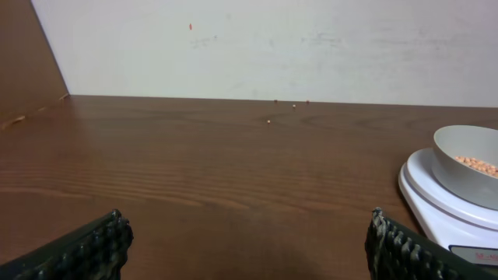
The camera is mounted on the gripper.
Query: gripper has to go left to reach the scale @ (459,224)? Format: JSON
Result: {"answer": false}
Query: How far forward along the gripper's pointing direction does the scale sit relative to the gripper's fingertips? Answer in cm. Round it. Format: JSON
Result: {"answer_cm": 13}
